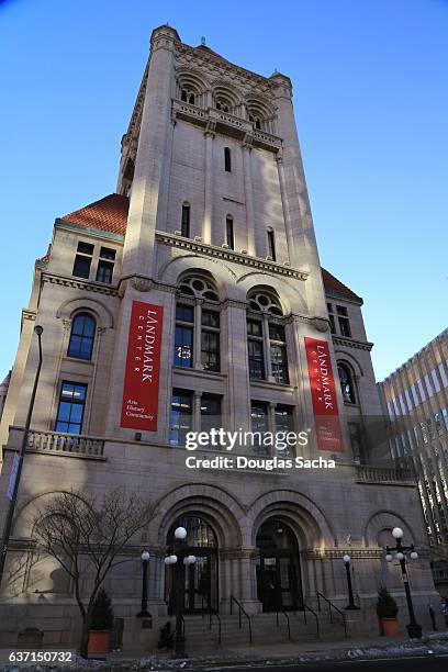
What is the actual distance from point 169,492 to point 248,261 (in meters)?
17.4

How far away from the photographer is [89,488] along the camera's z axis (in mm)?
21266

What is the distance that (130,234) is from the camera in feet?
99.8

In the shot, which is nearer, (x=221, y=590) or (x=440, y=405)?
(x=221, y=590)

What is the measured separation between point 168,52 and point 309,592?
43.4 m

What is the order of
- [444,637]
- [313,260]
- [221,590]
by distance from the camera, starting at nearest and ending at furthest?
[444,637] → [221,590] → [313,260]

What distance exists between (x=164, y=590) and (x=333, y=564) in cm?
880

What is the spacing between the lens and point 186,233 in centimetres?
3419

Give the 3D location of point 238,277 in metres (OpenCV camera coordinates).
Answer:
(1.02, -4.05, 32.59)

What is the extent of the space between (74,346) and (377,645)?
68.8 ft

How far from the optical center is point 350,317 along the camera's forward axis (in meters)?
39.5

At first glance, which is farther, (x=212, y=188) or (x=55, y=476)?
(x=212, y=188)

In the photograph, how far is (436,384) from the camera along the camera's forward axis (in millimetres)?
68438

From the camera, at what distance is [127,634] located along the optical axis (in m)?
17.8

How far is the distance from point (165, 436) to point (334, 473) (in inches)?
398

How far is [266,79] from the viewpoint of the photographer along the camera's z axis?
4900 centimetres

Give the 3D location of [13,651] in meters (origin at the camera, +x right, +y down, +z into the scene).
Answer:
(-7.20, 10.80, 16.17)

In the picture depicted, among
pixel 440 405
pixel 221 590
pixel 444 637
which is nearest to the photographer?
pixel 444 637

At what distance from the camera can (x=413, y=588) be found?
2559 cm

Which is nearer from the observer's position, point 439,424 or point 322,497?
point 322,497

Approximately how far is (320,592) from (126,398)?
13.8 m

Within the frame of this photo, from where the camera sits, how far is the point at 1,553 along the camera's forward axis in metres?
14.8

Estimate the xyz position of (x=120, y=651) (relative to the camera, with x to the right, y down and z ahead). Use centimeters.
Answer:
(-373, 1135, 1698)
